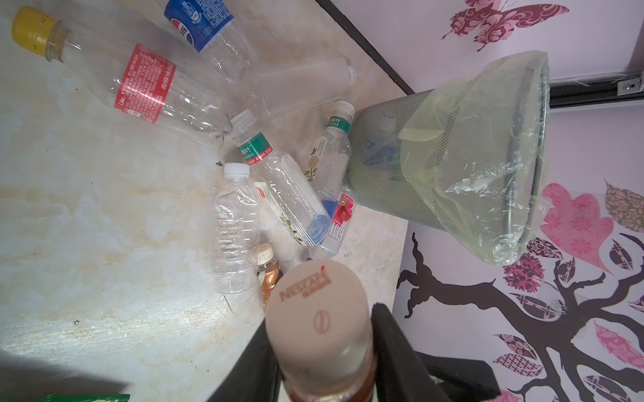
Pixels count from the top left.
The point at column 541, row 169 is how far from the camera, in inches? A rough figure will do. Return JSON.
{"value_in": 16}
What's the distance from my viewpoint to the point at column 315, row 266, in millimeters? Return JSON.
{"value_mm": 75}
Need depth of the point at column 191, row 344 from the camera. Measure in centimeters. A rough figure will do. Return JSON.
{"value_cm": 30}
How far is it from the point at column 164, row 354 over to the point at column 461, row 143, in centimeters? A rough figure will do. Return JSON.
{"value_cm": 44}
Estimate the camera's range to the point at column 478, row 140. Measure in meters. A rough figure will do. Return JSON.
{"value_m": 0.25}
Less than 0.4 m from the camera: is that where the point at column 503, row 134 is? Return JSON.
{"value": true}
